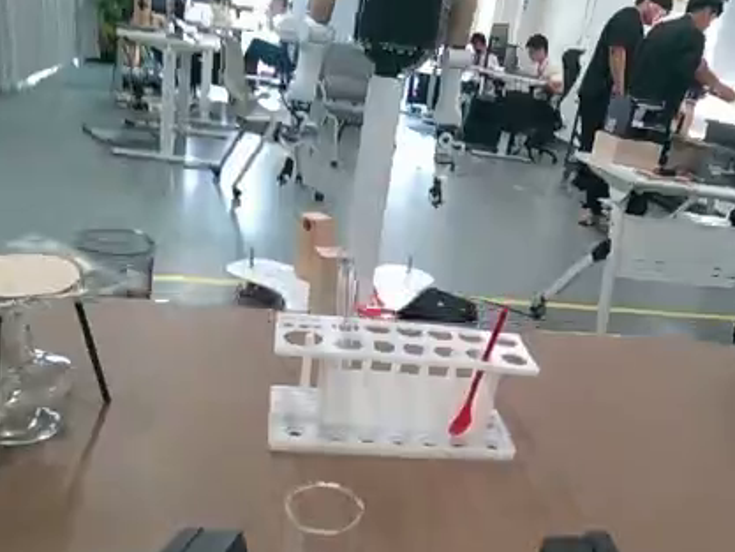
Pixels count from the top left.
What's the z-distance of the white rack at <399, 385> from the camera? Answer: 0.58 metres
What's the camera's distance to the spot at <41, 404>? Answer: 0.54 metres
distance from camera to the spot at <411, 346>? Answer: 0.58 metres
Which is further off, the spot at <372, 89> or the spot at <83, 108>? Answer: the spot at <83, 108>
